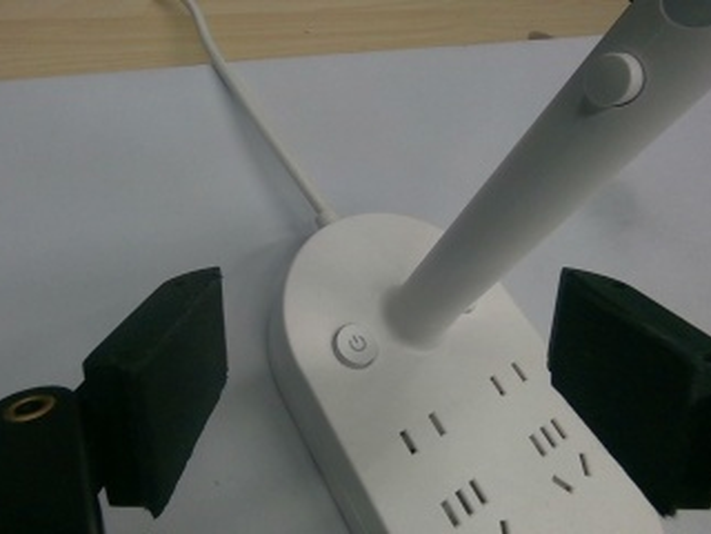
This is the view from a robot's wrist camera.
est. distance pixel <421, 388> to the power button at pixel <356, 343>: 2.7 centimetres
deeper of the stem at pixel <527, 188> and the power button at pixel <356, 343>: The power button
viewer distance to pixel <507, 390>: 18.0 centimetres
